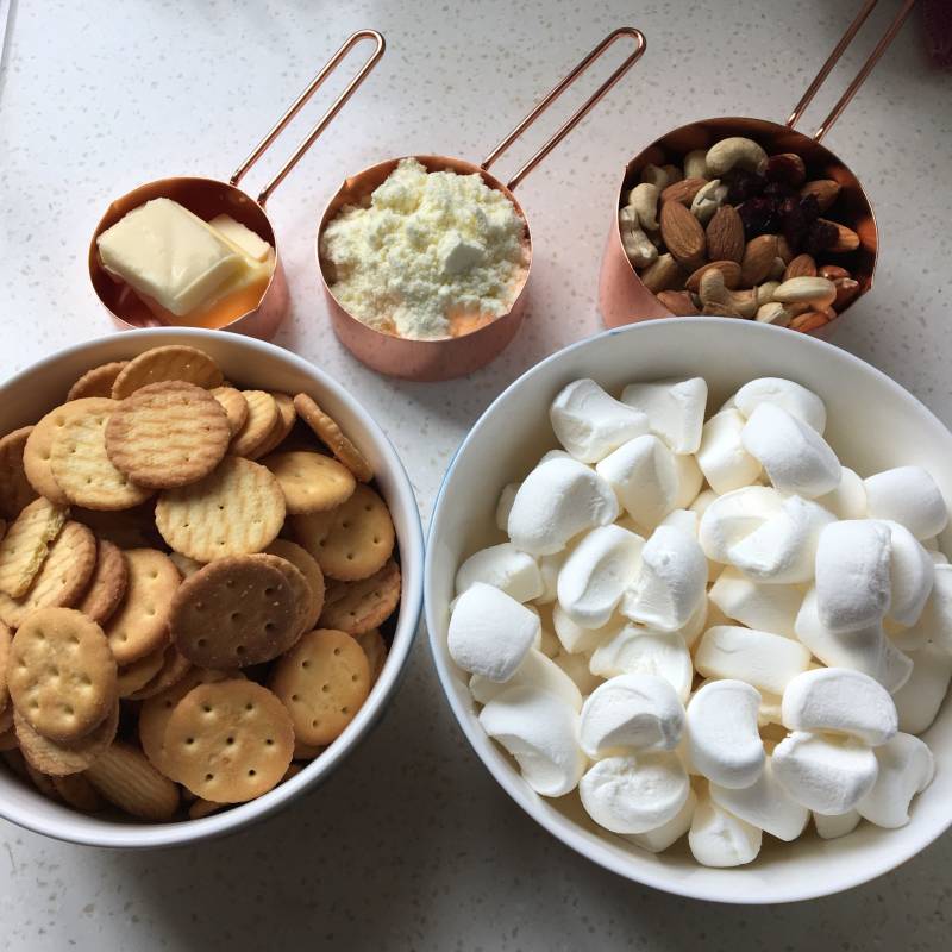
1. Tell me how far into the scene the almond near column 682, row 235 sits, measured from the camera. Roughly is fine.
19 inches
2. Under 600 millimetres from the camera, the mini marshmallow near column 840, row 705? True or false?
true
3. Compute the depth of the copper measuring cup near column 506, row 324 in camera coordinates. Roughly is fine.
19 inches
